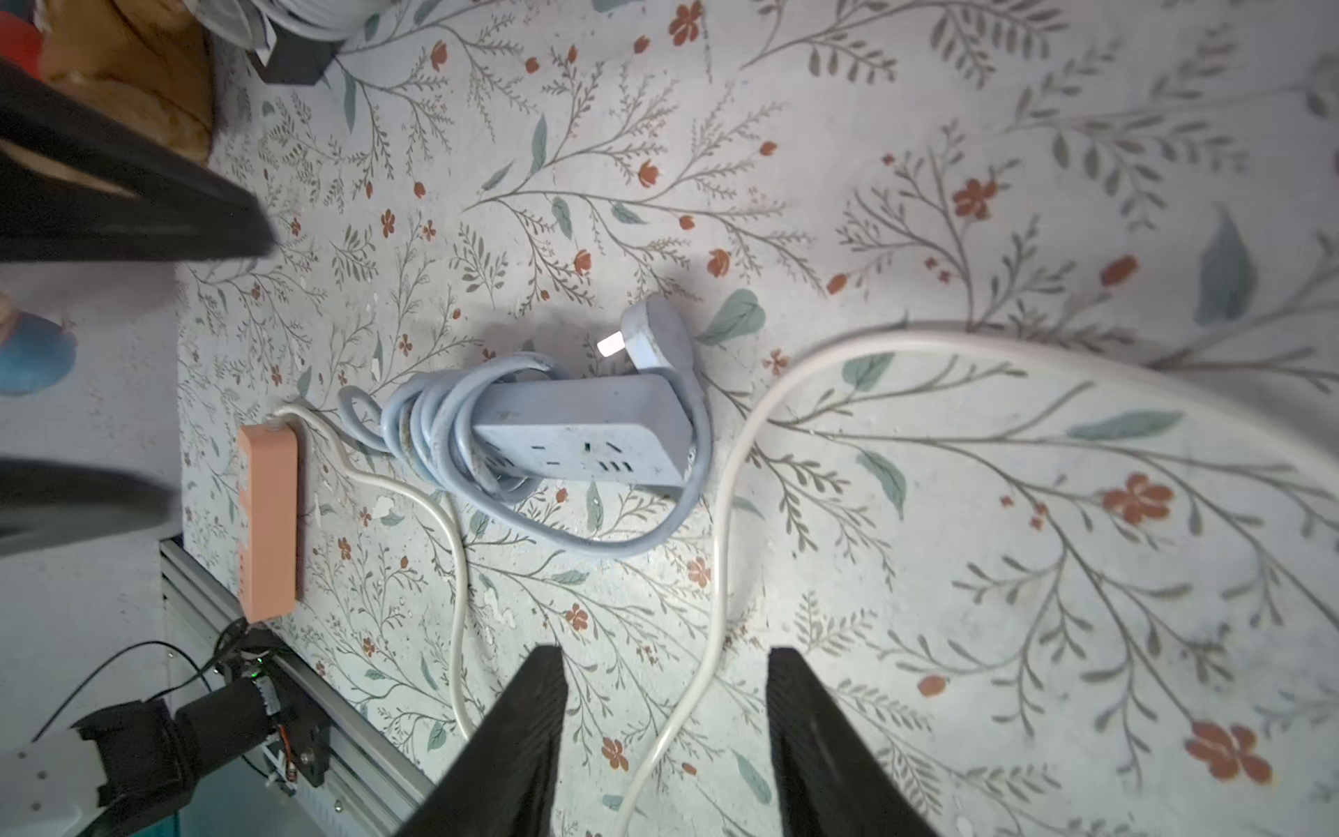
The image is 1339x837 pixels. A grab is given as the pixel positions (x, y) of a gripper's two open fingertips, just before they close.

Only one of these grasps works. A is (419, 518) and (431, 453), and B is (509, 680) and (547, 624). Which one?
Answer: A

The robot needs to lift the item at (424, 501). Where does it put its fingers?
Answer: [[432, 530], [458, 494]]

